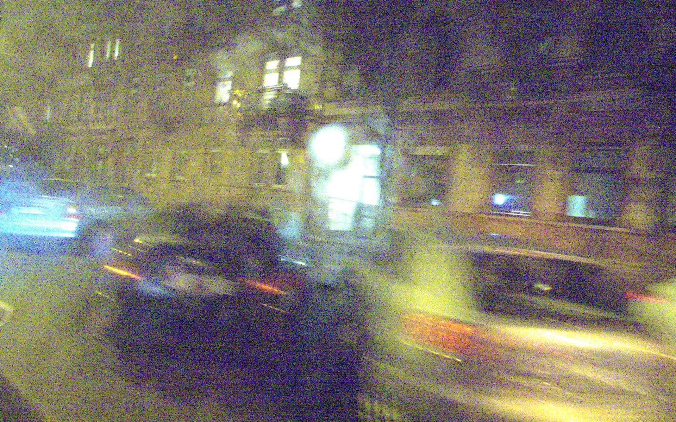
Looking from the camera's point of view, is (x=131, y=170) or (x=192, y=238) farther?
(x=131, y=170)

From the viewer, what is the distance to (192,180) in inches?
705

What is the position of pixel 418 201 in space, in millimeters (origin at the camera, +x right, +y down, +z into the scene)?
(3184, -751, 14108)

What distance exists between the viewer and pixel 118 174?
73.0 feet

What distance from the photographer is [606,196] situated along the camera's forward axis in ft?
43.4

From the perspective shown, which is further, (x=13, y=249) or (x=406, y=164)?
(x=406, y=164)

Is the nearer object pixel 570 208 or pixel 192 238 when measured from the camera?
pixel 192 238

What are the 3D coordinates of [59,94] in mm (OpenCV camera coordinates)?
(-21775, -9400, 26987)

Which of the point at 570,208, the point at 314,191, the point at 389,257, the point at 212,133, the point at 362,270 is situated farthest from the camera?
the point at 212,133

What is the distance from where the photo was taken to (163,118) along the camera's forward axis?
19.5 meters

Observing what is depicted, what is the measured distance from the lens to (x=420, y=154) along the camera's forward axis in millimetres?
11899

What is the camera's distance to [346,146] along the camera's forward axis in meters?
14.3

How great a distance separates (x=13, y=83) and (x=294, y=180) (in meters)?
35.3

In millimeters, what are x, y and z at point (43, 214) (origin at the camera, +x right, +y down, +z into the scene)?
(-5557, -112, 6525)

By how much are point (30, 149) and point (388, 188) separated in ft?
94.4

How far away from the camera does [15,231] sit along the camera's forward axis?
6.48m

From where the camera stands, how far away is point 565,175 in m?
9.35

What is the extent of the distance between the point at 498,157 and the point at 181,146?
53.2ft

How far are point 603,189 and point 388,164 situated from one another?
1023 centimetres

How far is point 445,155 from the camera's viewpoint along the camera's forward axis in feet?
37.5

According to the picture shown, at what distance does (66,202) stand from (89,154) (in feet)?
69.2

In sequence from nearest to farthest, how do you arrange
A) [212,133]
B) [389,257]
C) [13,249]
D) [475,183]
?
[389,257], [13,249], [475,183], [212,133]

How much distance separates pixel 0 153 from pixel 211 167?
1841 cm
